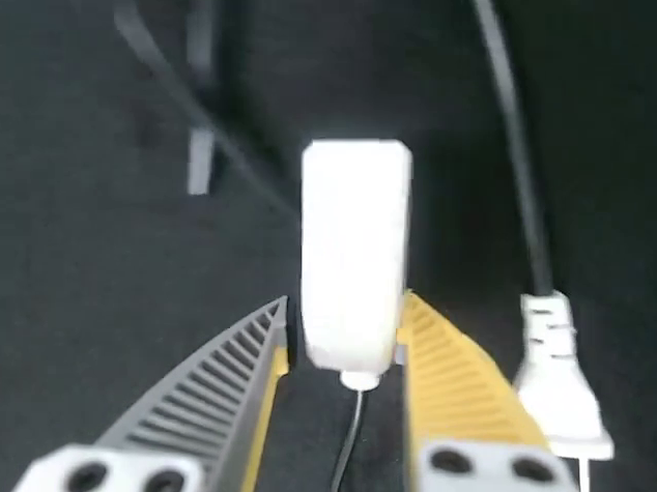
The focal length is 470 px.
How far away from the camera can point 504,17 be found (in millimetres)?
108

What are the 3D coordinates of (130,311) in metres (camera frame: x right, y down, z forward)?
(-0.067, 0.022, 0.157)

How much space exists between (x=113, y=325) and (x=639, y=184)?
0.16m

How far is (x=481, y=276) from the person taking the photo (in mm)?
124

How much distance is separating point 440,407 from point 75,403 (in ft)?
0.48

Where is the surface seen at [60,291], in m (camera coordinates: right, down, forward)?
(-0.093, 0.016, 0.163)

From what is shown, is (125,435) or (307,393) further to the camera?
(307,393)

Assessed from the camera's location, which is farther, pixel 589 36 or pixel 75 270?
pixel 75 270

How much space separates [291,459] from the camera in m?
0.15

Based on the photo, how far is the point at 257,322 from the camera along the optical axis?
11.3cm

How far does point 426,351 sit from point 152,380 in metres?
0.10

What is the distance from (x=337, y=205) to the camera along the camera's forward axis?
0.312 ft

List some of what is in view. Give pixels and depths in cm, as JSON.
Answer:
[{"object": "white connector", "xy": [355, 236], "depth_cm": 9.6}]

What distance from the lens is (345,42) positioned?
119 mm

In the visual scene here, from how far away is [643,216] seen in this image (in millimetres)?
111

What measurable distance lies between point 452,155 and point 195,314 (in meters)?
0.09

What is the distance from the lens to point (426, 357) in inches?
3.92
